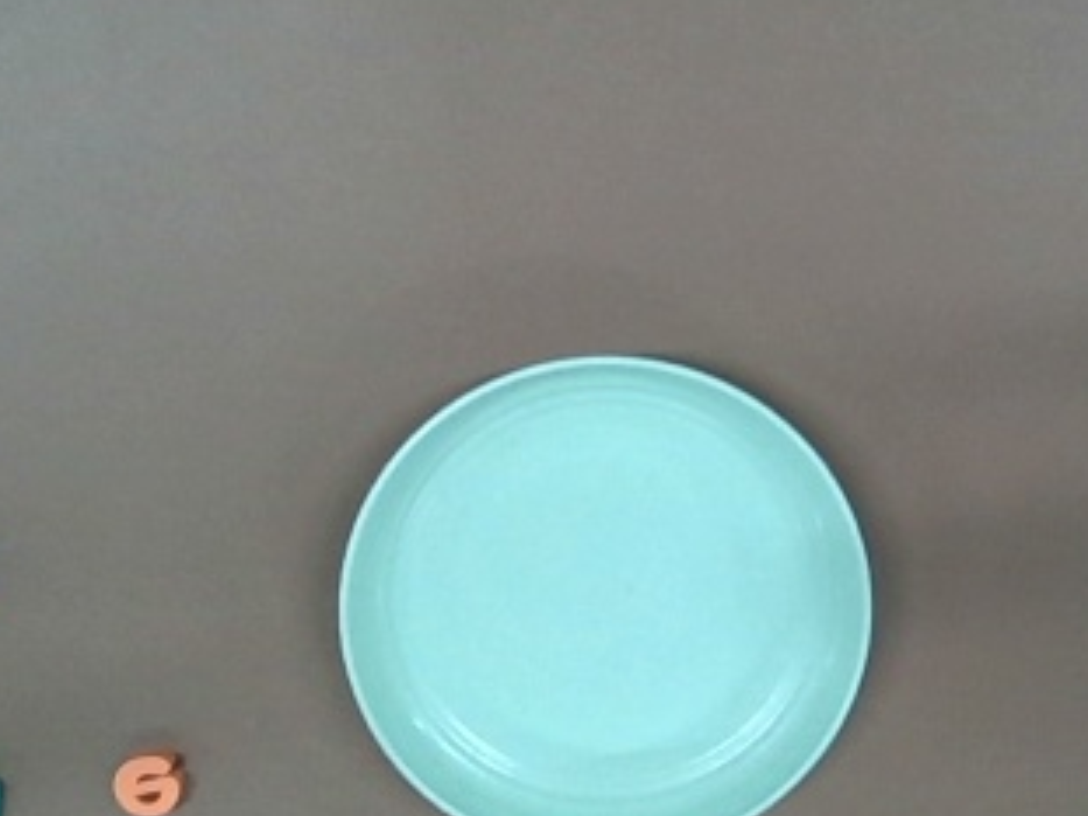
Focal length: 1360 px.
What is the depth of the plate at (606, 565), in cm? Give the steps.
Real span ~ 19.8 cm
Edge pixels: (341, 609), (869, 609)
Span in pixels = 869 - 341 = 528 px
Depth = focal length * real span / span in pixels = 1360 * 19.8 / 528 = 51.0 cm
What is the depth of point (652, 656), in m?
0.533
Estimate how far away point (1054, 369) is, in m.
0.523
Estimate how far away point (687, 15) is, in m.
0.490
